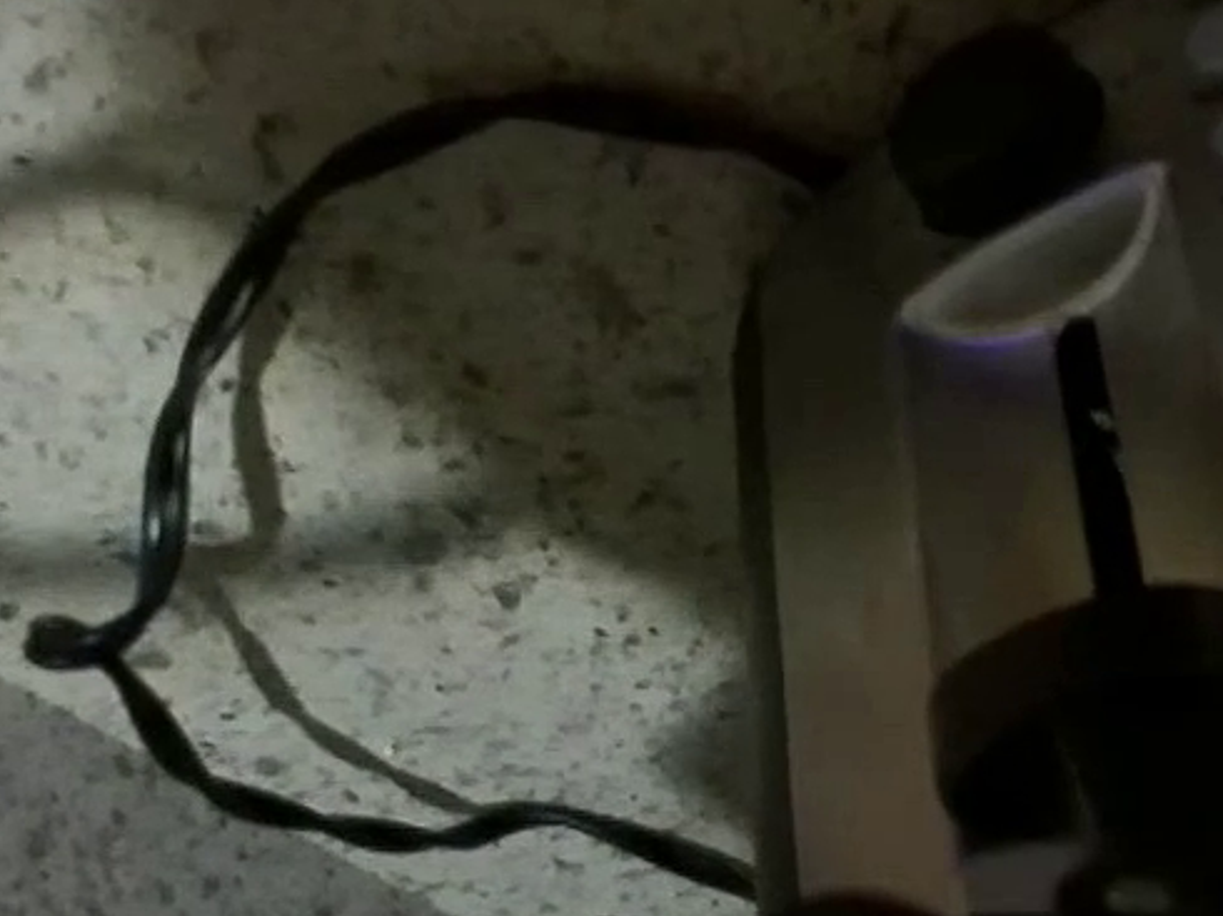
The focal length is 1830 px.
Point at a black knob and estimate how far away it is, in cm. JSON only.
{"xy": [999, 116], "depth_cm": 24.1}
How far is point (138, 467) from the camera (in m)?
0.344
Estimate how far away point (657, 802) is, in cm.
43.4
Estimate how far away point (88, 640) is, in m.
0.289
